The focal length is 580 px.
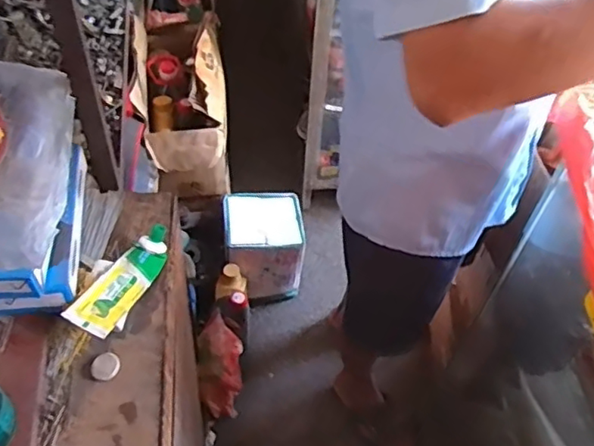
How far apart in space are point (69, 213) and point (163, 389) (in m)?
0.26

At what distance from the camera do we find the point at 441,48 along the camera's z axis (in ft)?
1.71

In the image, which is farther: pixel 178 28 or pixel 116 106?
pixel 178 28

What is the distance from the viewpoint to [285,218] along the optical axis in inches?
61.81

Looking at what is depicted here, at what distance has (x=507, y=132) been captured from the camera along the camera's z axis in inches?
30.08

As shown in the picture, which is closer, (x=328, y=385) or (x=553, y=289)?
(x=553, y=289)

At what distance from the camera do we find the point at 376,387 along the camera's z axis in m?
1.47

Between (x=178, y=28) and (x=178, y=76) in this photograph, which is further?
(x=178, y=28)

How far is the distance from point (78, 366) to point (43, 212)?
215 mm

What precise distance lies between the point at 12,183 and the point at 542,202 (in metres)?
0.69

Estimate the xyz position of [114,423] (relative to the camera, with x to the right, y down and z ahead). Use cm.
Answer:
(-21.0, 23.1, 65.3)

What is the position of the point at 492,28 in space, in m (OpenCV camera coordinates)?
(0.161, -0.160, 0.499)

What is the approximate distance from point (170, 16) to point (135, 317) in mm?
1265

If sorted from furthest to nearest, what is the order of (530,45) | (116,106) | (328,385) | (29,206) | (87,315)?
(328,385)
(116,106)
(87,315)
(29,206)
(530,45)

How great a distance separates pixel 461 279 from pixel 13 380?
106.7 centimetres

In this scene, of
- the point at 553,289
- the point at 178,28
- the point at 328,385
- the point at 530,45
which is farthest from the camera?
the point at 178,28

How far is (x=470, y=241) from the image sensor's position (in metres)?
0.91

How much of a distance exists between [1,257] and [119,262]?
0.20m

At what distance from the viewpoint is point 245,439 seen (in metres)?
1.45

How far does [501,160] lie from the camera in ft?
2.61

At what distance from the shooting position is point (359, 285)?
3.713 ft

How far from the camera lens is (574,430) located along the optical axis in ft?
2.56

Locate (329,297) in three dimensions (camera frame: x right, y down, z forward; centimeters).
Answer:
(9.4, 21.9, 171.8)
